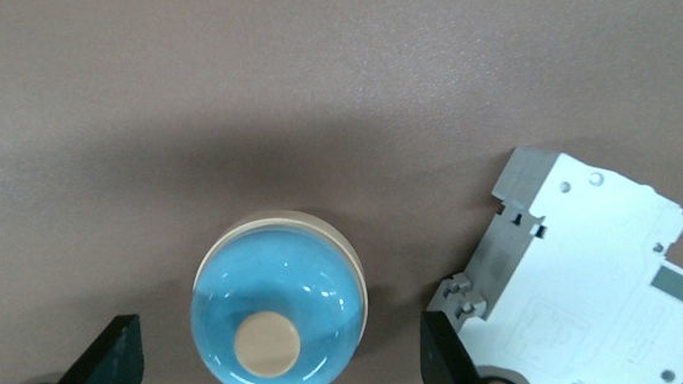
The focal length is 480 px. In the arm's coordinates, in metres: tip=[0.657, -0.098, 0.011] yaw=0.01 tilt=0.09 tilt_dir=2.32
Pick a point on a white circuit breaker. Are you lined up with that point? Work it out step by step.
White circuit breaker: at (569, 299)
Where the gripper would land: (280, 322)
Gap right in the picture ≈ 0.089 m
Gap up in the picture ≈ 0.014 m
Picture right, in the arm's axes = (cos(yaw), sin(yaw)) = (cos(0.01), sin(0.01)) = (1.000, 0.010)
Picture up, in the arm's axes = (-sin(yaw), cos(yaw)) = (-0.010, 1.000)
Move = gap right × picture right + gap up × picture up = 0.089 × (1.000, 0.010) + 0.014 × (-0.010, 1.000) = (0.089, 0.015) m
Goal = tip + move = (0.657, -0.098) + (0.089, 0.015) = (0.746, -0.083) m
Distance to move = √(0.089² + 0.015²) = 0.090 m
Lined up (within 0.02 m)? 0.090 ≥ 0.02, so no
